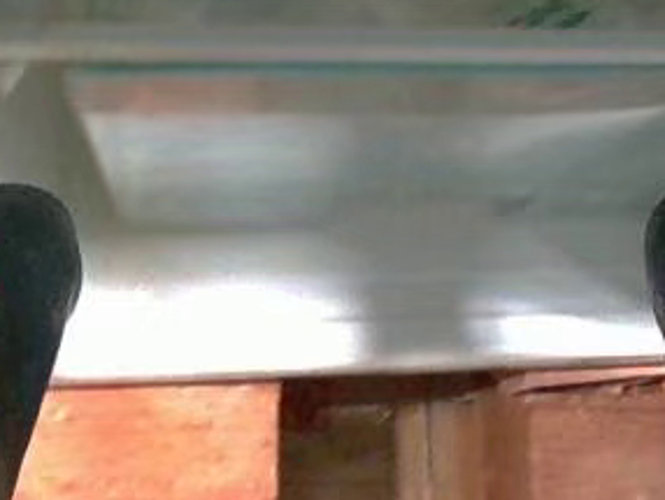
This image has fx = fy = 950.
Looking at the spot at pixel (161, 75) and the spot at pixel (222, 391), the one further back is the spot at pixel (222, 391).
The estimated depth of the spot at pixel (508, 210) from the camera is 51.8 centimetres.
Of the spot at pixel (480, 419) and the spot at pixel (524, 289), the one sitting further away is the spot at pixel (480, 419).
